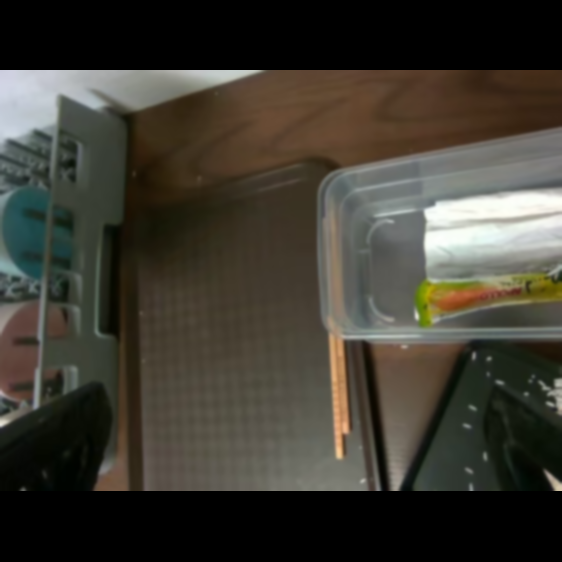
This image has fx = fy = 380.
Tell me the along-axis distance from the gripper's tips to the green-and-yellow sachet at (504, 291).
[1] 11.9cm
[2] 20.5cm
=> 2
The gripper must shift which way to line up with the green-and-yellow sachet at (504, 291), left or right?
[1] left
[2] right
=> 2
